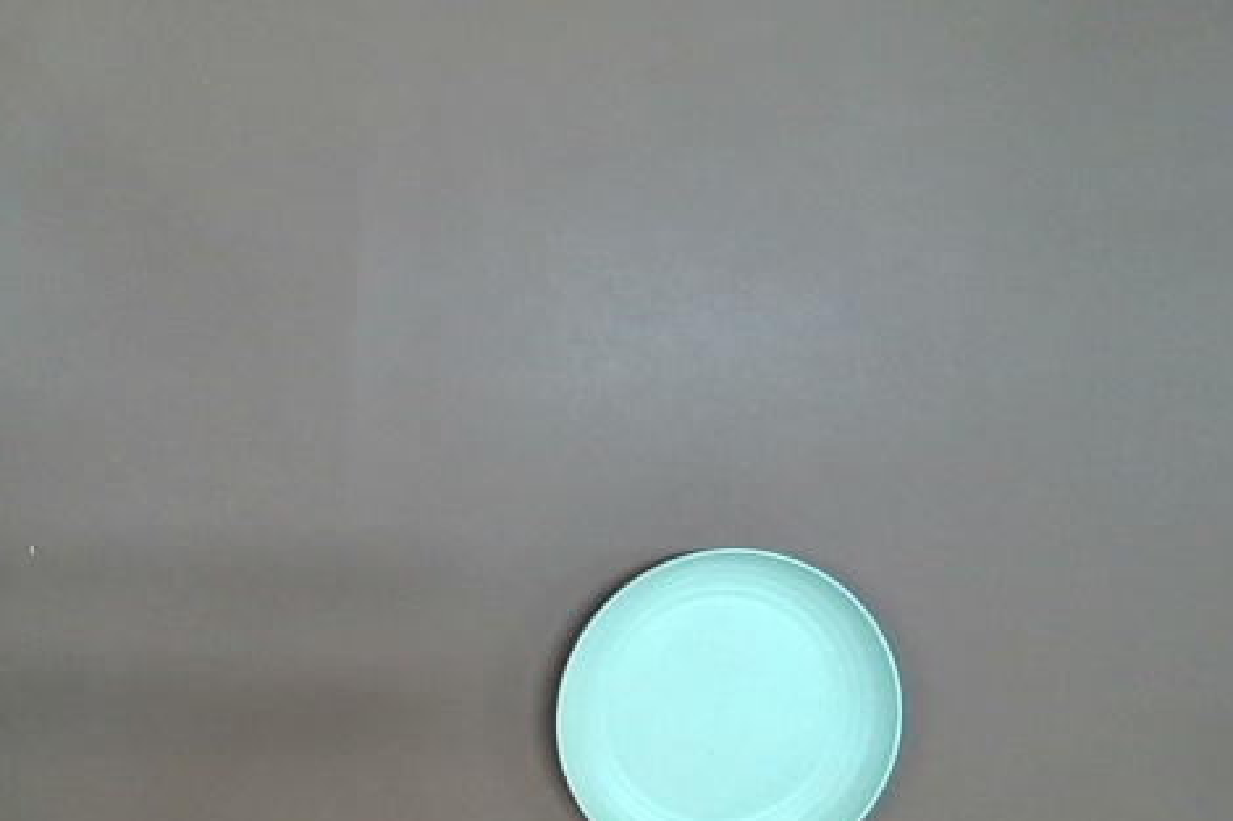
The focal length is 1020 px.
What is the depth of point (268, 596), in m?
0.670
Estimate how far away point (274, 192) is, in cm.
63.6
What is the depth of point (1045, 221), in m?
0.632
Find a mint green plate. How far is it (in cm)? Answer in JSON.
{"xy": [730, 691], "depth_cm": 66.8}
